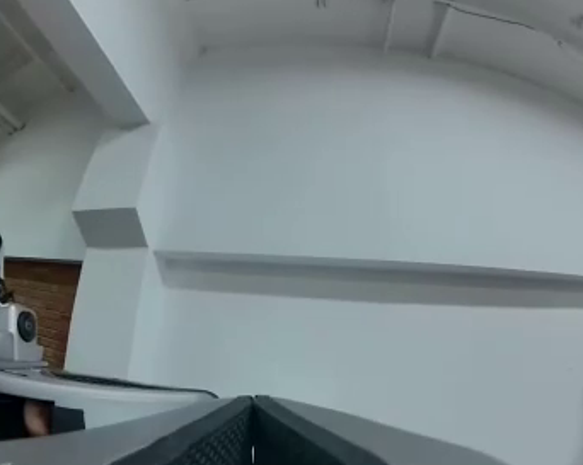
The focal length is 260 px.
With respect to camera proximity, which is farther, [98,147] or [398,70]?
[398,70]

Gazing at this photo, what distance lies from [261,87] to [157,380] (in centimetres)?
178.6

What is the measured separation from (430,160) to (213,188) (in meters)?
1.130

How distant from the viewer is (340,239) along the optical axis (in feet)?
3.691

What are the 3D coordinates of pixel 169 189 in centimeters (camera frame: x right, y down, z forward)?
(-62.6, -23.6, 124.2)

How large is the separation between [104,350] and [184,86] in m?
1.720

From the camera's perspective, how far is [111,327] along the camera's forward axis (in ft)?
3.051

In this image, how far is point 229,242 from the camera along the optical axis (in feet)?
3.674

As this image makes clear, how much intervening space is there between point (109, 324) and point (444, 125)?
2080 mm

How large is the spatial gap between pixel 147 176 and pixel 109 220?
0.277 m

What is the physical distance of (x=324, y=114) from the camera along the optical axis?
56.15 inches

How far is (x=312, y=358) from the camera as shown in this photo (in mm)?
1061

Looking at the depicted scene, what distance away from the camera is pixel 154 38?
3.906 ft

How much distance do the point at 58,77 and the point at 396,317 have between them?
3233mm

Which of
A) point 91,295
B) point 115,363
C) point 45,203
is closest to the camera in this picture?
point 115,363

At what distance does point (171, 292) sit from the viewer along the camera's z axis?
119.0 centimetres

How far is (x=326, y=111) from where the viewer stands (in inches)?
56.57

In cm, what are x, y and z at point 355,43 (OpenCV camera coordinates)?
(50.5, -141.4, 173.6)

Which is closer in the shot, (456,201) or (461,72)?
(456,201)

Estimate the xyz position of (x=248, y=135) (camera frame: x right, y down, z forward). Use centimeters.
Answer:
(-22.8, -53.8, 137.2)

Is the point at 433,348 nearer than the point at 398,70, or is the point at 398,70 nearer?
the point at 433,348

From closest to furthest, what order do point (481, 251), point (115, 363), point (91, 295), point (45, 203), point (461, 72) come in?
point (115, 363) → point (91, 295) → point (481, 251) → point (45, 203) → point (461, 72)

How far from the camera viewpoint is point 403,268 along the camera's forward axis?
1.175 metres
